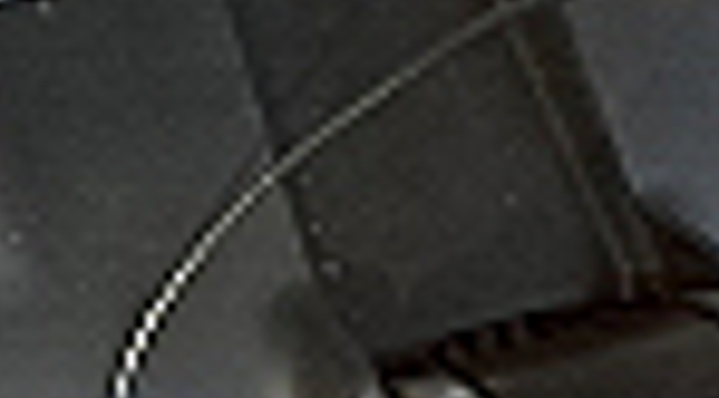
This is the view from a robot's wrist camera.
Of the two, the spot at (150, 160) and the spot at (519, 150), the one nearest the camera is the spot at (150, 160).
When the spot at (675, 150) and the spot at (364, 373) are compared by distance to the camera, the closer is the spot at (364, 373).
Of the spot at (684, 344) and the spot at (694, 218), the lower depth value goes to the spot at (684, 344).
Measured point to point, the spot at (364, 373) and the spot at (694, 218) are 23.6 cm apart.
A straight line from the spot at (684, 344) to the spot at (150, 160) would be 26.4 cm long.
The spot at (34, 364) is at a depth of 38.2 cm.
